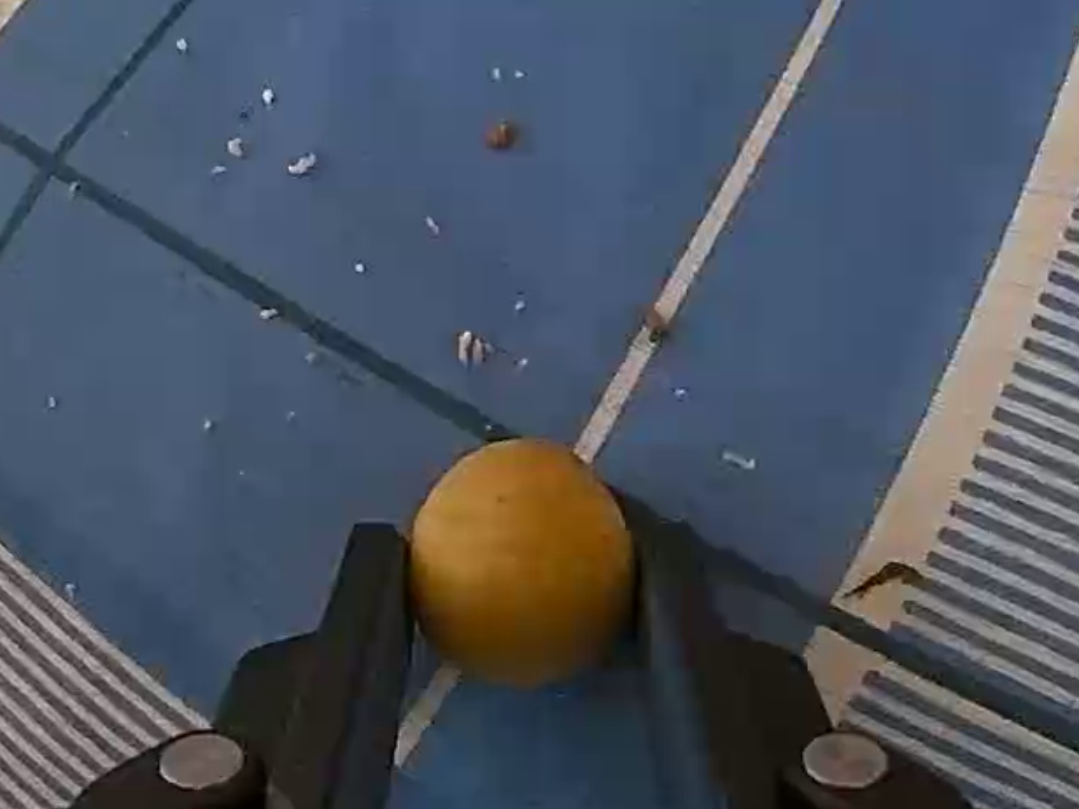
How far is the small tan round fruit at column 517, row 543 from where the picture was taken?
[a] 10.8 cm [b] 21.3 cm
[a] 10.8 cm
I'm curious how wide the small tan round fruit at column 517, row 543 is.
[a] 1.3 cm [b] 2.3 cm
[b] 2.3 cm
